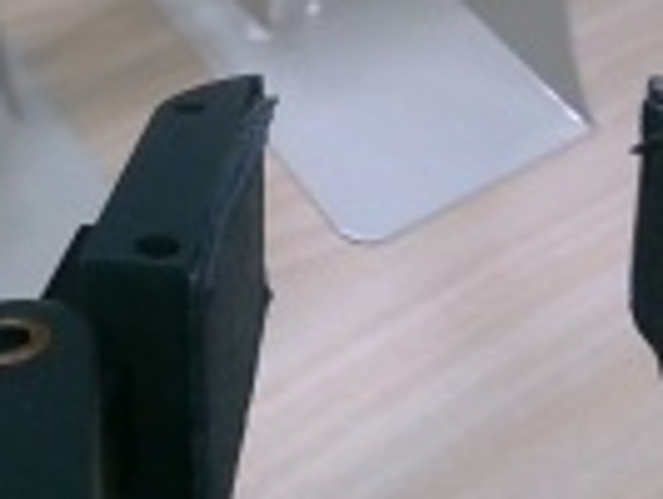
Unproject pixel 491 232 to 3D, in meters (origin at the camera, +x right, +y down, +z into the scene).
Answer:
(0.043, -0.005, 0.292)

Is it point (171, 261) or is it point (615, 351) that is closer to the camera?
point (171, 261)

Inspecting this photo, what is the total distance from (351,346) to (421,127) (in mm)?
76

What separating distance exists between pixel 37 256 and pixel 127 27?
8.9cm

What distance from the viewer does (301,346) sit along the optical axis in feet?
0.89

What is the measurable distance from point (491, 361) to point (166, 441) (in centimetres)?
20.0

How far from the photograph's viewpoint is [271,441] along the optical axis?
25.5 centimetres

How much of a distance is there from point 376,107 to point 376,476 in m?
0.11

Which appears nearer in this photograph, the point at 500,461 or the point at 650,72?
the point at 500,461

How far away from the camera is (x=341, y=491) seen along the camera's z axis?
0.815 ft

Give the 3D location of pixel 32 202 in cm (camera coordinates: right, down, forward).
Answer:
(-8.0, -1.3, 29.2)

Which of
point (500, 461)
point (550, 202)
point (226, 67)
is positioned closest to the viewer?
point (500, 461)

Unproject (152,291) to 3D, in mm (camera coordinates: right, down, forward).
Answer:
(-12, 3, 73)

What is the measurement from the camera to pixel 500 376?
0.876 feet

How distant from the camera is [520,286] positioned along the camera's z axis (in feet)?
0.93

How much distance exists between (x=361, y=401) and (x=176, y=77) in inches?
4.69

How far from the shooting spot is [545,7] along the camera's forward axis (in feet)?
1.01

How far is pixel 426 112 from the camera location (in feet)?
1.04

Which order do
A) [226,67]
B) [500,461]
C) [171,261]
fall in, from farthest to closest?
[226,67], [500,461], [171,261]

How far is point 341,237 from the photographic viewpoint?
0.29 meters

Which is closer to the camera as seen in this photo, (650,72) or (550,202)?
(550,202)

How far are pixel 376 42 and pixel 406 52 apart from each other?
0.01 metres

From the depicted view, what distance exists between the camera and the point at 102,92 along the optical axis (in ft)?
1.04
